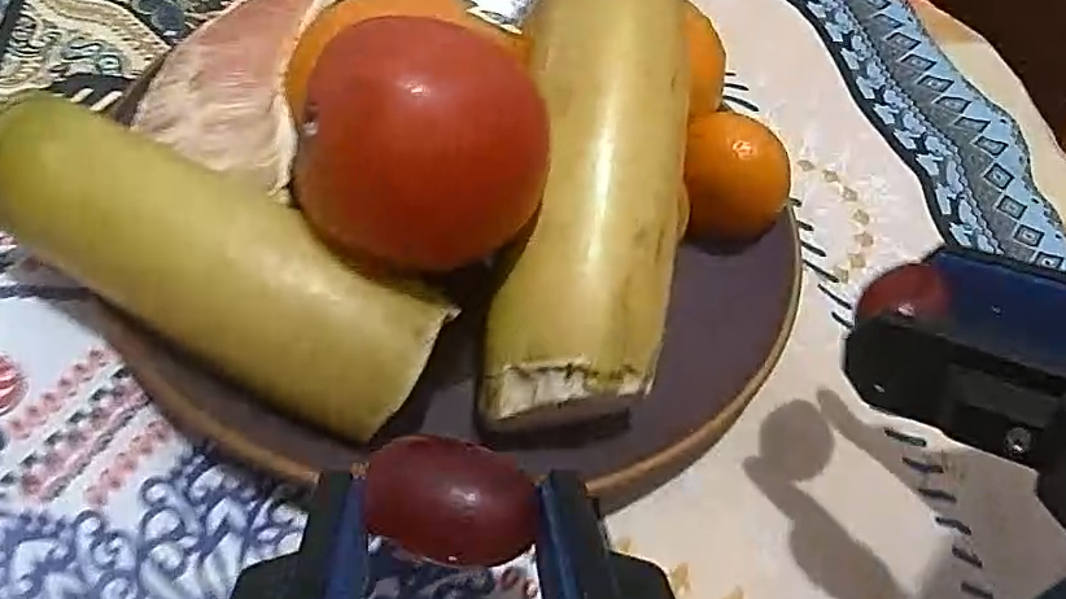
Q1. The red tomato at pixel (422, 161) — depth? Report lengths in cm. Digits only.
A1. 13.4

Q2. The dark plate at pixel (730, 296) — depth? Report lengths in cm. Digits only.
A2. 19.8

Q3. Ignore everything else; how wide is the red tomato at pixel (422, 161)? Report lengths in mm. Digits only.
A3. 45

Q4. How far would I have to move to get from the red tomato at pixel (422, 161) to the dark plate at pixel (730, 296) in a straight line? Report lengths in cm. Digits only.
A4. 10.2

